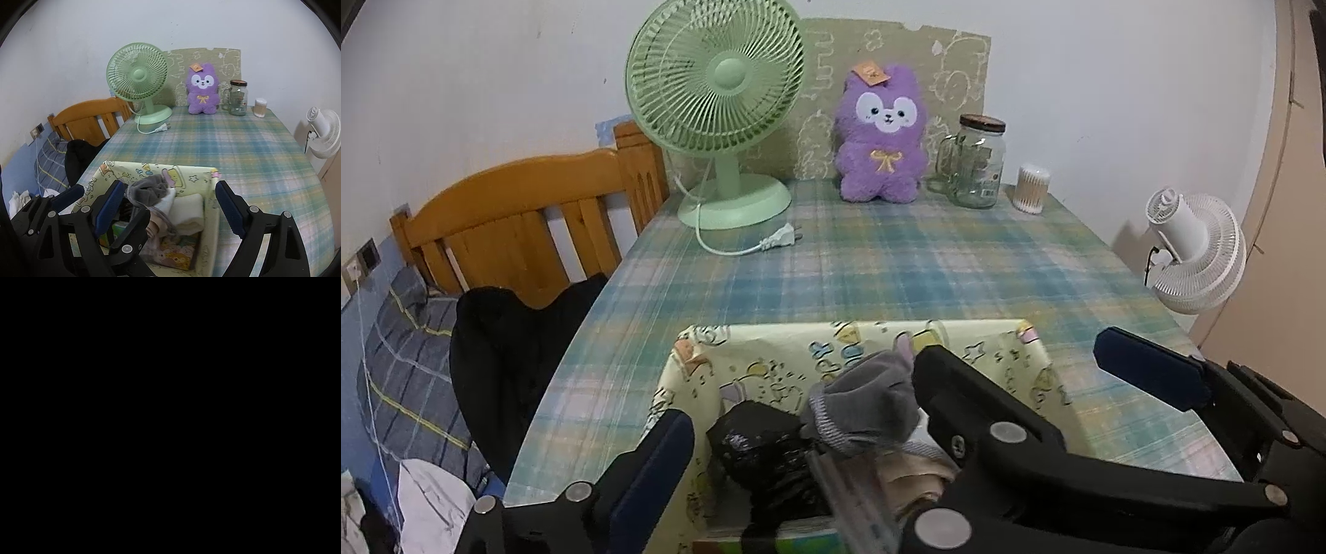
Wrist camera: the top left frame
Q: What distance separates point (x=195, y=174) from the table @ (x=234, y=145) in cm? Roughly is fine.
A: 23cm
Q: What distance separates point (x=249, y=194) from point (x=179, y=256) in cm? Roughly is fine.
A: 18cm
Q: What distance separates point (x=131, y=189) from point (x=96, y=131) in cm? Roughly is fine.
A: 81cm
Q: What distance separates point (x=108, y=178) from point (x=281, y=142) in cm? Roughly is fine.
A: 49cm
